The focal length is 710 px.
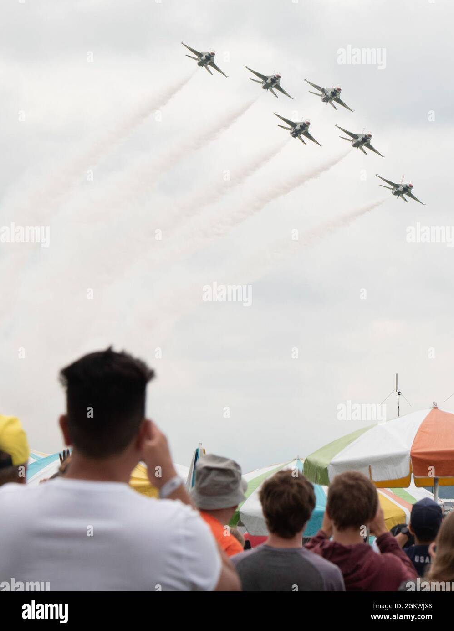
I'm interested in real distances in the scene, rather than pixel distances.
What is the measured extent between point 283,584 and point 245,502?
727 inches

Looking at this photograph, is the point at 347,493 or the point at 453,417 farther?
the point at 453,417

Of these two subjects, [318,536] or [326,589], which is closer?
[326,589]

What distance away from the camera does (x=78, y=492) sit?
2926 millimetres

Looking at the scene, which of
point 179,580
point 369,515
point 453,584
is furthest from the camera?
point 369,515

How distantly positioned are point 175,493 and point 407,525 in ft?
21.6

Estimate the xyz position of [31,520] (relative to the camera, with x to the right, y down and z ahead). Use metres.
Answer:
(-0.79, 0.83, 2.88)

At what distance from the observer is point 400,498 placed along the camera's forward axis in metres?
25.4

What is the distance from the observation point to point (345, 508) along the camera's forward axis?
18.4 ft

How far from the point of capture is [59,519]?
288 cm

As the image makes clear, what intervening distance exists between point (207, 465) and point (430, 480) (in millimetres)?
12736

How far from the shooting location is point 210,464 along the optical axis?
606 cm

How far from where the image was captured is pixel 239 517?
22.4 metres

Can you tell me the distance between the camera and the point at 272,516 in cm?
521

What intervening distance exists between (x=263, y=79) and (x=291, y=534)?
141ft

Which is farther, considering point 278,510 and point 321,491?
point 321,491

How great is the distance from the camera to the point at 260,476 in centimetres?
2519

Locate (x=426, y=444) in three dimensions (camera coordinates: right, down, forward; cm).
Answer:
(421, 272, 1497)

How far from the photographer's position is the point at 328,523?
232 inches

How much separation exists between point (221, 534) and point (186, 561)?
3.28 meters

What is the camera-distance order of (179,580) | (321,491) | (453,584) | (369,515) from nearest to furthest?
(179,580) → (453,584) → (369,515) → (321,491)

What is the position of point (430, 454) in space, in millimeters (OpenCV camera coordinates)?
(4213, 2886, 14758)

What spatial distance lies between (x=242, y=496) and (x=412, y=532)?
2.12 metres
